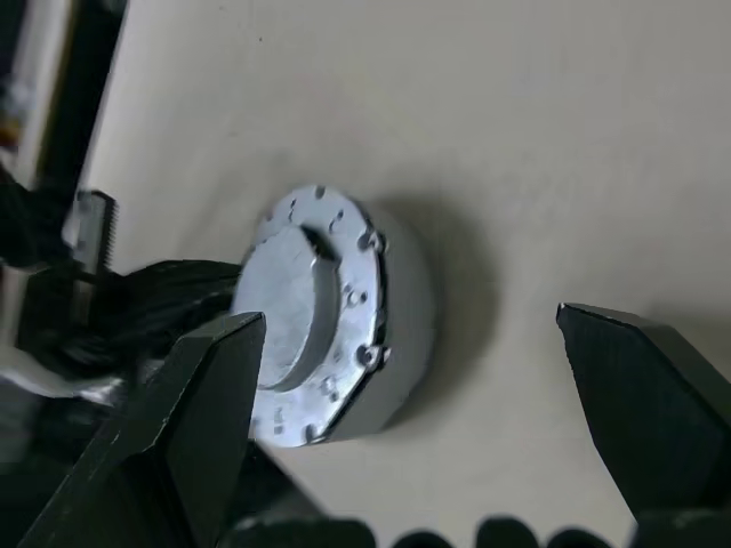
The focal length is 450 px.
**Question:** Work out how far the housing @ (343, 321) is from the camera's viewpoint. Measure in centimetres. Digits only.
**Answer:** 14.4

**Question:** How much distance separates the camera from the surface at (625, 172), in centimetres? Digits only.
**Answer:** 12.5

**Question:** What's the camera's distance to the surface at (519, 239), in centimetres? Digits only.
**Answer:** 14.1

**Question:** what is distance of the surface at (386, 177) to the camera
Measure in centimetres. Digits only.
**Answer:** 18.8

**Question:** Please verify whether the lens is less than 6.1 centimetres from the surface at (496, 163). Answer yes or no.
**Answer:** No.

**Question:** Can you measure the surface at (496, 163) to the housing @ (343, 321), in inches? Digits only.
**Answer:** 2.9

